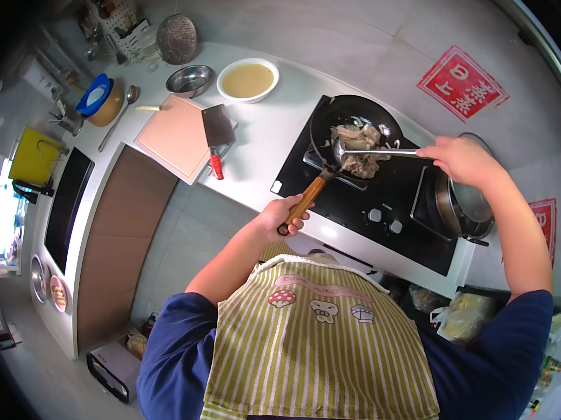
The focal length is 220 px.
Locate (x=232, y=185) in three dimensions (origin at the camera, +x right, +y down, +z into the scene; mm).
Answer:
(-158, -80, 698)

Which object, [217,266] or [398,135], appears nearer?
[217,266]

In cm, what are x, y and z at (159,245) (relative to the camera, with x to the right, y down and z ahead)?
(-92.2, 25.8, 142.3)

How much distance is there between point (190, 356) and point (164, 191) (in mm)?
1469

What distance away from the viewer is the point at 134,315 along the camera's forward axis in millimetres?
1269

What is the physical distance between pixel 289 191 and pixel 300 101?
1.177 ft

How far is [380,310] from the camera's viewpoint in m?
0.27

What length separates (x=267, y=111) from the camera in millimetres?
739

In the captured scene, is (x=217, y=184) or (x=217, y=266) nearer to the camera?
(x=217, y=266)

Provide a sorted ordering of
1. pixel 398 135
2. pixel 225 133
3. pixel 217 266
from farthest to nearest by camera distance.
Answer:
pixel 225 133 > pixel 398 135 > pixel 217 266

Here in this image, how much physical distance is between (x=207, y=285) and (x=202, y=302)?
37 millimetres

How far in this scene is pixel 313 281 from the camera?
343 millimetres

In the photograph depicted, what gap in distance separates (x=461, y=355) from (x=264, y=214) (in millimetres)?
430

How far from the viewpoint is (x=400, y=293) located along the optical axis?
1.15 meters

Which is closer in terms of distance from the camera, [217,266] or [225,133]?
[217,266]

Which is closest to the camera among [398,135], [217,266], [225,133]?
[217,266]

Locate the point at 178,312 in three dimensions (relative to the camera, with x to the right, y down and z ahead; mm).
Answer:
(-176, 171, 304)

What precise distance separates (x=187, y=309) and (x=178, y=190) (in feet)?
4.45

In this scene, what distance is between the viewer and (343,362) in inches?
7.00

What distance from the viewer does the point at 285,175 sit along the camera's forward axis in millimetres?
704

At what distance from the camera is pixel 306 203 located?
0.49 meters

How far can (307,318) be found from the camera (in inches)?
9.58

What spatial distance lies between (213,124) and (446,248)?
1.00 metres
